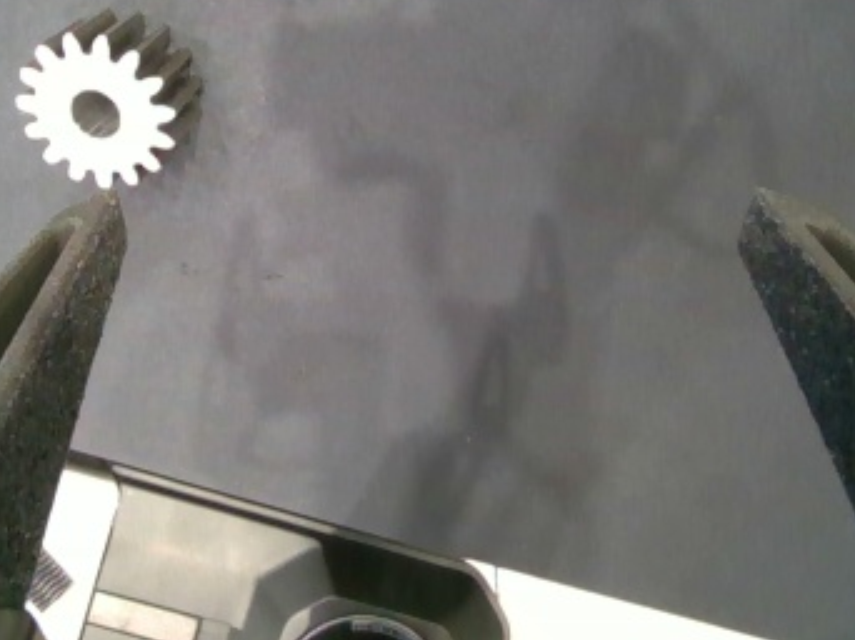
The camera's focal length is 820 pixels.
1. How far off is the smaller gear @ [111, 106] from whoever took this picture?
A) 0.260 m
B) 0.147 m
A
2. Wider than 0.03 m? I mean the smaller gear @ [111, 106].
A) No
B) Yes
B
